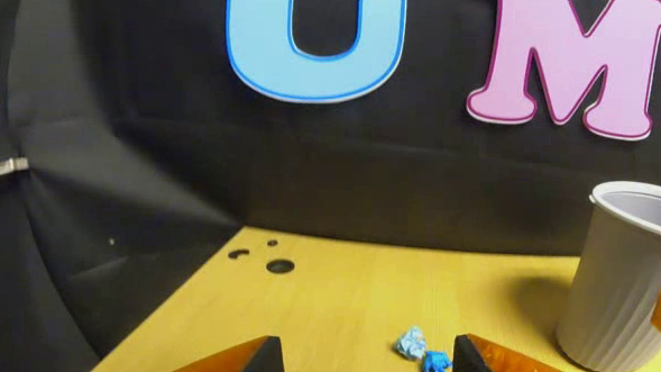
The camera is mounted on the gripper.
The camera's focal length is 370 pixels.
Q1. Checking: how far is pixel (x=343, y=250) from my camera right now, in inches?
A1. About 31 in

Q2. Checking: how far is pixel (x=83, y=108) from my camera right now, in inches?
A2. About 26 in

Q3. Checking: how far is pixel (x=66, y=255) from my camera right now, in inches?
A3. About 26 in

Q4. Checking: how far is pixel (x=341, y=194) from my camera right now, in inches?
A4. About 28 in

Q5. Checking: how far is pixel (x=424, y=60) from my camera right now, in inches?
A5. About 21 in

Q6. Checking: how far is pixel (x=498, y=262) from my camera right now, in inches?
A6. About 28 in

